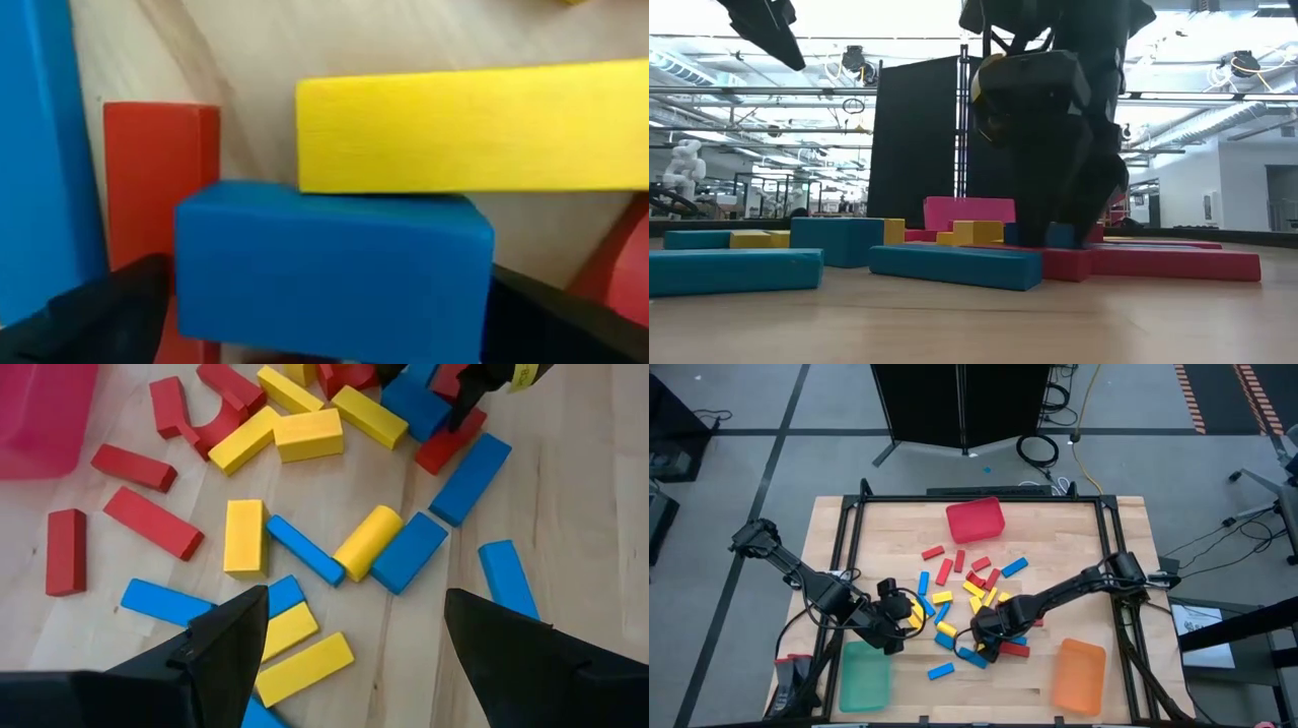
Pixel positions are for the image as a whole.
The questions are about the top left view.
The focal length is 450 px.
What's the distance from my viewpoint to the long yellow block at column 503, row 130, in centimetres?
8.1
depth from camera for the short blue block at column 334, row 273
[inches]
3.2
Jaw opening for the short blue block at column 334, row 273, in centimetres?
3.0
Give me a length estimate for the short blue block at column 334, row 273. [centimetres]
5.7
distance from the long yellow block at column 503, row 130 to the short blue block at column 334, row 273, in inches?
1.6
